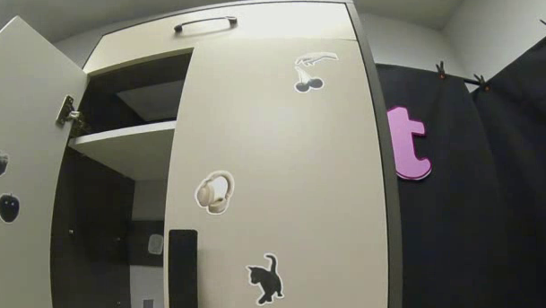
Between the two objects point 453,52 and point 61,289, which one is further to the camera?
point 453,52

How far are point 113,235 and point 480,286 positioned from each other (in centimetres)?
101.4

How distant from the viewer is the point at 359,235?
0.960 ft

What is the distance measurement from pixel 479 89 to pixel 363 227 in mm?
1075

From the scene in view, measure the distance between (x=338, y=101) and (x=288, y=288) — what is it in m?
0.272

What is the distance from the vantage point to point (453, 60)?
165.2cm

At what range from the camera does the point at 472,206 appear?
0.731 m

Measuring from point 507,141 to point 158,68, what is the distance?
1.055m

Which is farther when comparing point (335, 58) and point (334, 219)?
point (335, 58)

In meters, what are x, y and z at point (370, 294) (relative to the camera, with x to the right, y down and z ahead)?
(0.108, 0.167, 0.262)

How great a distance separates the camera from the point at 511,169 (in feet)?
2.351

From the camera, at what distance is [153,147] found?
0.481 metres

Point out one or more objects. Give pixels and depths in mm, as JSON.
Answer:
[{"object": "black booth wall", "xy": [511, 250], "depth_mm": 616}, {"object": "black bar handle", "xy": [183, 291], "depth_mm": 252}, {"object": "shoe cabinet", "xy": [278, 25], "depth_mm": 472}]

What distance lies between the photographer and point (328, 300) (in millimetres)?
263

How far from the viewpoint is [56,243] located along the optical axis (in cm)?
35.1

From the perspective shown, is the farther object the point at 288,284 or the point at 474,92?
the point at 474,92

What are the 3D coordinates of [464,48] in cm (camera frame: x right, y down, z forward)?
(129.5, -94.7, 157.0)

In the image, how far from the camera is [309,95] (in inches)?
15.04
